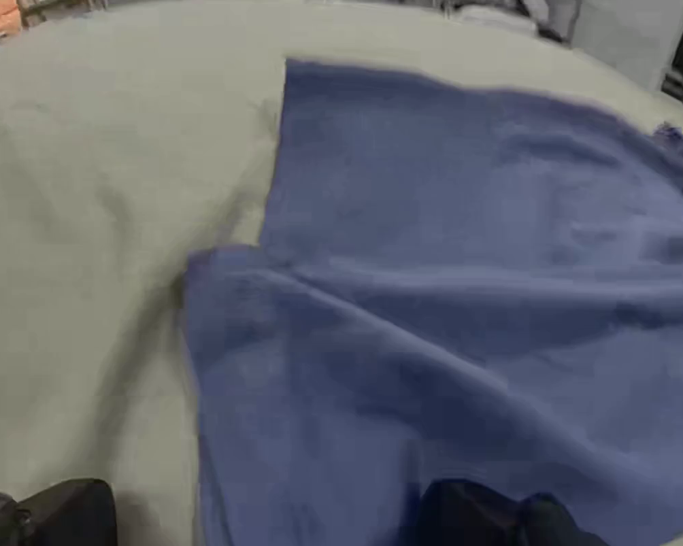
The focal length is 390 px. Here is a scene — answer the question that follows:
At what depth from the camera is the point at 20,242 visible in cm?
13.5

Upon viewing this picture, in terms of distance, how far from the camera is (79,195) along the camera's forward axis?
0.158 metres

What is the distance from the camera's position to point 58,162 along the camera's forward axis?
7.19 inches

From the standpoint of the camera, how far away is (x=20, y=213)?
0.149 meters

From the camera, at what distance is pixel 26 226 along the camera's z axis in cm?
14.2

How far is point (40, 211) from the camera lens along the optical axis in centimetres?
15.0
